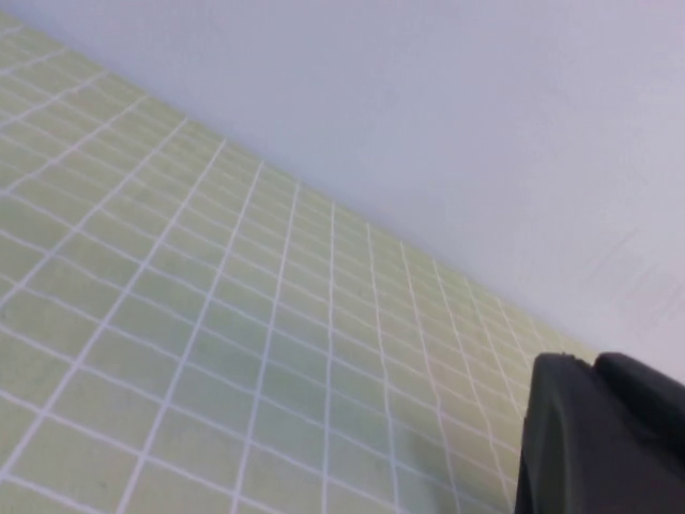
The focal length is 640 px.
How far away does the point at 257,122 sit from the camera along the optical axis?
72.9cm

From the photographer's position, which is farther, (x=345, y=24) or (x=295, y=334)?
(x=345, y=24)

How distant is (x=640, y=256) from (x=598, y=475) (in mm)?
759

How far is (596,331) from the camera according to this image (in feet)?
2.659

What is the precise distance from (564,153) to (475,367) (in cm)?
28.4

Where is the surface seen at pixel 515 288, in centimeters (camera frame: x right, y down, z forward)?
(21.6, 2.8, 79.1)

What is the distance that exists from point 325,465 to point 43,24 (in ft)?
1.953

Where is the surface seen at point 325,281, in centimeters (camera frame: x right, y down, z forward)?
(-1.1, 1.3, 55.9)

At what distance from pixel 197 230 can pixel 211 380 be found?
0.176 metres

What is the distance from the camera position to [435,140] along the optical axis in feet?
2.357

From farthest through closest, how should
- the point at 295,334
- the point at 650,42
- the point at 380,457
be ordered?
the point at 650,42 → the point at 295,334 → the point at 380,457

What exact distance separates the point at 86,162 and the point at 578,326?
0.600 m

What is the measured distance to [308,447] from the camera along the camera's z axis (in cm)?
36.1

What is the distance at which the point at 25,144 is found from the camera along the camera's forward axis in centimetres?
47.9

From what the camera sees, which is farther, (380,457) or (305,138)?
(305,138)

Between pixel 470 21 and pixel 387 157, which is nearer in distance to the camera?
pixel 470 21

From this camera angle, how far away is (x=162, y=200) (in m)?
0.522

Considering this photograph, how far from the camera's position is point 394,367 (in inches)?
19.41

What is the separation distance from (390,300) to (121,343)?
0.298 meters

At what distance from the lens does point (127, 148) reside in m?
0.571

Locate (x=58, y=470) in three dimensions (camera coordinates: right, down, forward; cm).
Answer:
(-11.4, 8.3, 26.6)

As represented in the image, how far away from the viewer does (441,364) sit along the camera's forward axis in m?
0.544

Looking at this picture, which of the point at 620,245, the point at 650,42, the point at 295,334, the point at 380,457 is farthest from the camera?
the point at 620,245
